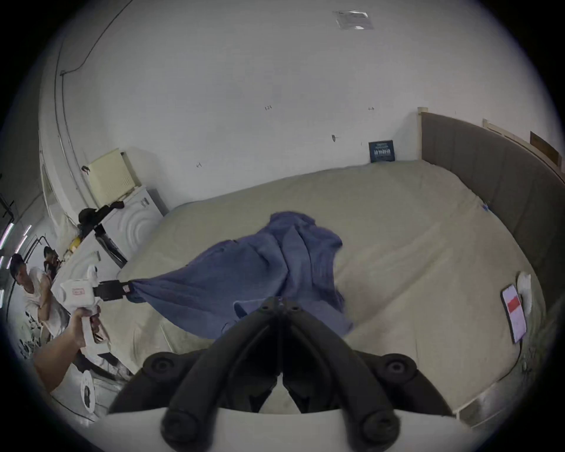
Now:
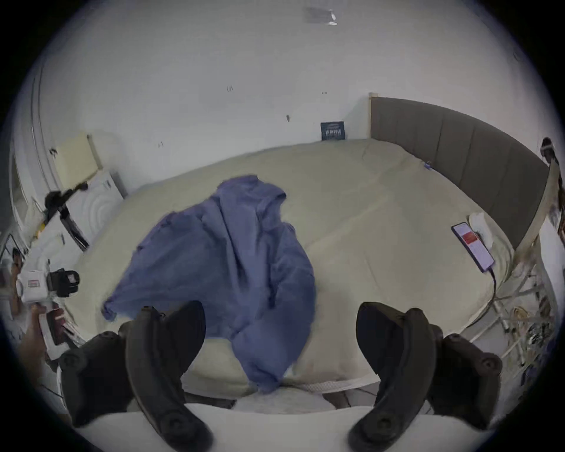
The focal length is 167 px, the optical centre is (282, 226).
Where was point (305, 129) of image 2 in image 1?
[352, 149]
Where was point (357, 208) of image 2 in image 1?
[414, 275]
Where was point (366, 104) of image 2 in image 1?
[416, 120]
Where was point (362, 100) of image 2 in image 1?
[411, 115]
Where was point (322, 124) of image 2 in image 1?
[370, 144]
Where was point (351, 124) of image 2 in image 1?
[400, 142]
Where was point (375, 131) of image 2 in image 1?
[427, 154]
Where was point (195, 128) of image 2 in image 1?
[234, 149]
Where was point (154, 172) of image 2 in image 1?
[194, 191]
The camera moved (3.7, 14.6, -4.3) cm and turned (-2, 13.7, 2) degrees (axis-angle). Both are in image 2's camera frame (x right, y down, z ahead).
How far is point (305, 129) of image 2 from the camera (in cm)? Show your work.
In image 1: (352, 149)
Lens distortion: too large to triangulate
Depth ≈ 102.9 cm
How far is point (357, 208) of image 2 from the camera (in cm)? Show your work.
In image 1: (414, 275)
Lens distortion: too large to triangulate
Depth ≈ 42.6 cm
